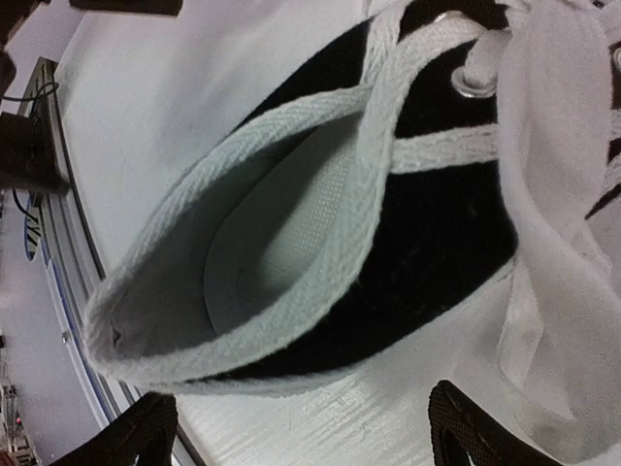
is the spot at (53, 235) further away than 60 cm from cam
No.
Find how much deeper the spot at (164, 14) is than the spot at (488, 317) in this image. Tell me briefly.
The spot at (164, 14) is farther by 2.7 cm.
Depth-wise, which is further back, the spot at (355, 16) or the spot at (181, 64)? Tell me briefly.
The spot at (181, 64) is further away.
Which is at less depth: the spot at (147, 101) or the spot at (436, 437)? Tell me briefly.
The spot at (436, 437) is the nearer one.
